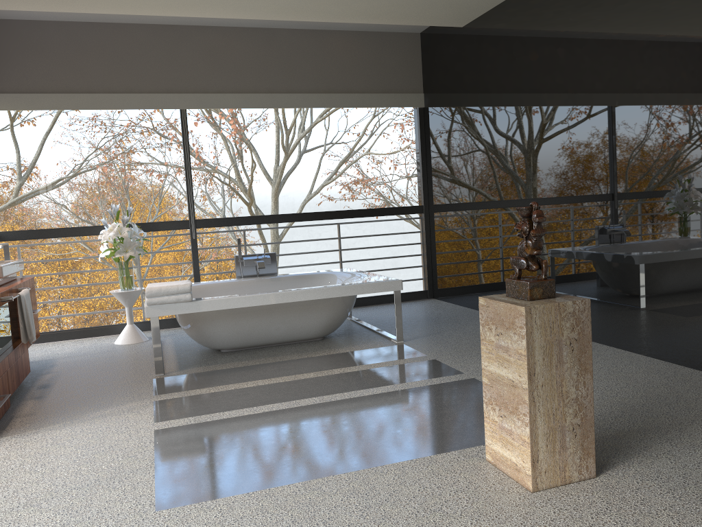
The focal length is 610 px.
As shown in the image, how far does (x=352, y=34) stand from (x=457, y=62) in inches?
48.9

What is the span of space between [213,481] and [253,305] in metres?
2.05

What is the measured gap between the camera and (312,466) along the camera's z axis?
8.55 ft

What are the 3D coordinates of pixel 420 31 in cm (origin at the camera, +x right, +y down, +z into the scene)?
(77, -250, 673)

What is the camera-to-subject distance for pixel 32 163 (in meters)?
16.8

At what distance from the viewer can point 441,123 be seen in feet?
21.3

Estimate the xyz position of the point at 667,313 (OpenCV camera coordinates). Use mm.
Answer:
(1991, 351, 3827)

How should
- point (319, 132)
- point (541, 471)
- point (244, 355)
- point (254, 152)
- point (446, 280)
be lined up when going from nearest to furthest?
1. point (541, 471)
2. point (244, 355)
3. point (446, 280)
4. point (319, 132)
5. point (254, 152)

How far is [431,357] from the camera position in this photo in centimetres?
435

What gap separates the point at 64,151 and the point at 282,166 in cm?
1159

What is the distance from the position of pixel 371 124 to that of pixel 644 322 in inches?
222

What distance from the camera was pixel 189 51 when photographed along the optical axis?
6038 mm

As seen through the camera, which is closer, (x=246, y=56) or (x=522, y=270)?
(x=522, y=270)

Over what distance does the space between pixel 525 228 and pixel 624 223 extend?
82.8 inches

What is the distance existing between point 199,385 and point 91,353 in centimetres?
173

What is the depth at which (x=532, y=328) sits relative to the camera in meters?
2.21

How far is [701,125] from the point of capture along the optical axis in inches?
137

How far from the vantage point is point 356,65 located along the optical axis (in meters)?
6.58

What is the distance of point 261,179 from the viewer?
8.03m

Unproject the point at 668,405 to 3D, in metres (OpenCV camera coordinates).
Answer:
(1.60, 0.75, 3.07)

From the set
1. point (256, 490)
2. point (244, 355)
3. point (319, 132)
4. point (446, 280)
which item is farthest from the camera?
point (319, 132)

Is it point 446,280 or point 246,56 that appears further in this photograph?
point 446,280
